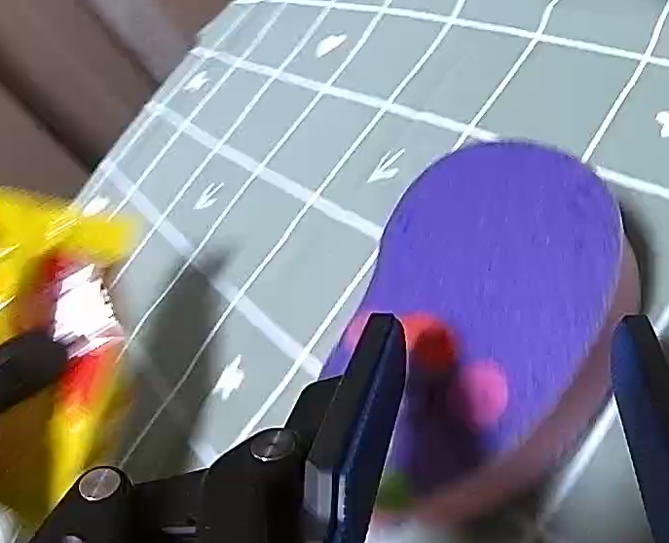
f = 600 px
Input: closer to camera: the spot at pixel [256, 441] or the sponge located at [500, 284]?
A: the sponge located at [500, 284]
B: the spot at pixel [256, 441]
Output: B
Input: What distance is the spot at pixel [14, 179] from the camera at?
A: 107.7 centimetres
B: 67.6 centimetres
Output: B
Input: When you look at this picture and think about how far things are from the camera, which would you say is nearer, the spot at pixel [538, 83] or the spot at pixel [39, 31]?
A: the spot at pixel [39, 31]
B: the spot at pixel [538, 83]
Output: B
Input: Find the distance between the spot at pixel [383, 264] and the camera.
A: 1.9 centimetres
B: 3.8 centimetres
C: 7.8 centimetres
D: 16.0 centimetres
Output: D
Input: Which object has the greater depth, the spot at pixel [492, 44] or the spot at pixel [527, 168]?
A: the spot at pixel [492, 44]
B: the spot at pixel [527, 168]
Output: A
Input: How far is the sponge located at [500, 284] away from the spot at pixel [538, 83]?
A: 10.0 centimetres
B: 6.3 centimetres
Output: A
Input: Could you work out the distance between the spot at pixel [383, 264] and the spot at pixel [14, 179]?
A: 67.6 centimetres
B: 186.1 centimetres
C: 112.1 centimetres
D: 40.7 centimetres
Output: A
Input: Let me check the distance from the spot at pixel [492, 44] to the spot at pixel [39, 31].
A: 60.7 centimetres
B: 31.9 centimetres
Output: A
